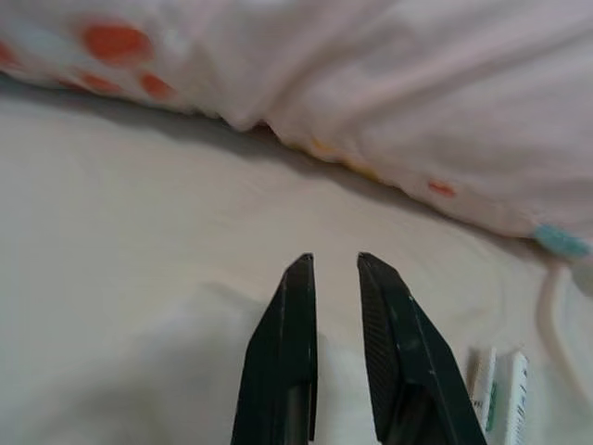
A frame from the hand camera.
Prompt: Say whether the small white-and-green packet at (500, 389) is located less than 7.3 centimetres from the camera that shot this. (Y/N)
Response: N

Prompt: Depth estimate for the surface at (123, 416), please. Roughly is fine.
Response: Approx. 14 centimetres

Prompt: Tell me the depth offset from the surface at (435, 333) to the surface at (233, 318). Roughly is fine.
Response: Approx. 9 centimetres

Prompt: Which would the camera see as farther away: the surface at (420, 60) or the surface at (51, 396)?
Response: The surface at (420, 60)

Prompt: Let me know the depth of the surface at (463, 136). Roughly is fine.
Response: Approx. 19 centimetres

